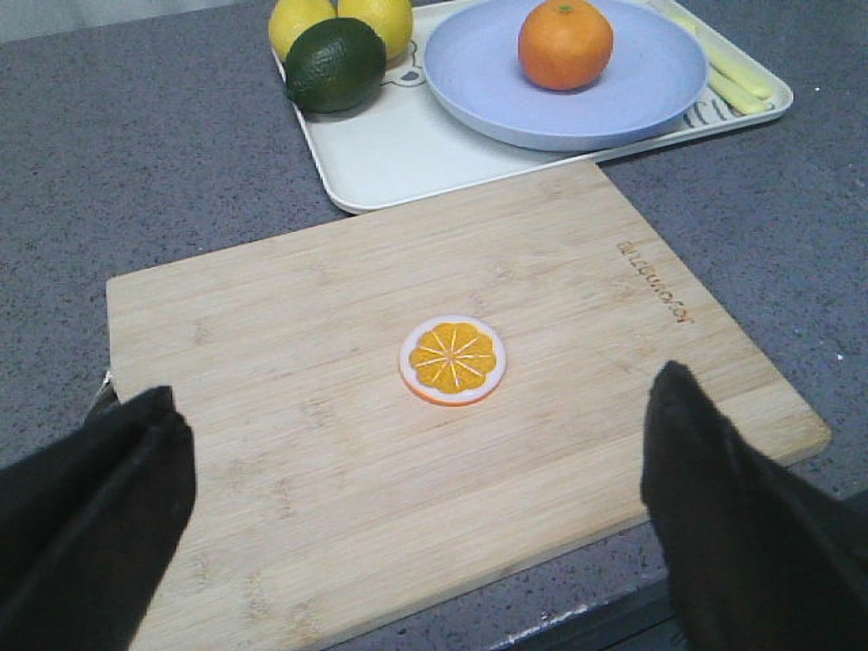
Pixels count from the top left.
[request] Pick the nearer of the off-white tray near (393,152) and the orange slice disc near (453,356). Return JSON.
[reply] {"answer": "orange slice disc"}
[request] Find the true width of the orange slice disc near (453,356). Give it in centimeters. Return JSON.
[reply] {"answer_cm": 5.6}
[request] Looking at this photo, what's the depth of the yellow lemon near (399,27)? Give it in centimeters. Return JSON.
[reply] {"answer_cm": 55.1}
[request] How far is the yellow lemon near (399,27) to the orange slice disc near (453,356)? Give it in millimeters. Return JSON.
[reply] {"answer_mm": 323}
